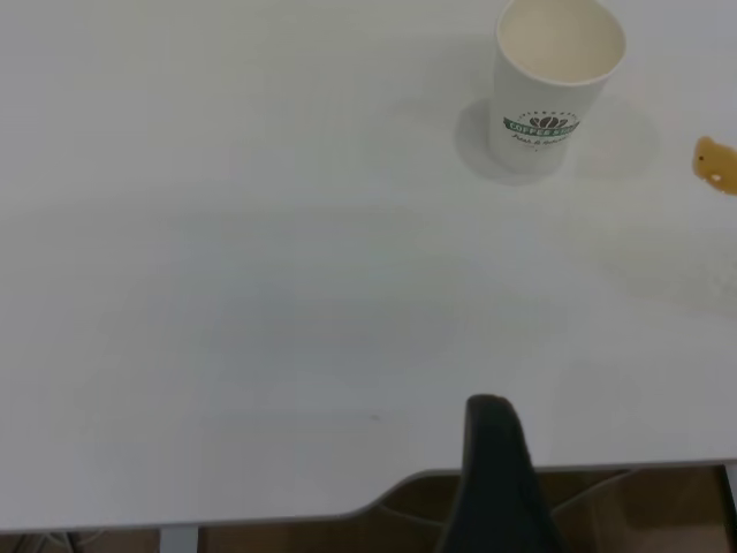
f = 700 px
[request] distance camera pixel 227,300
[A] 104.6 cm
[B] 49.7 cm
[reply] B
[request] Does pixel 30,218 lie farther from the camera than pixel 150,39?
[A] Yes
[B] No
[reply] B
[request] Estimate depth: pixel 61,108.
[A] 56.5 cm
[B] 26.4 cm
[reply] A
[request] Along the viewing direction, how far away is pixel 303,304?
[A] 49.7 cm
[B] 23.3 cm
[reply] A
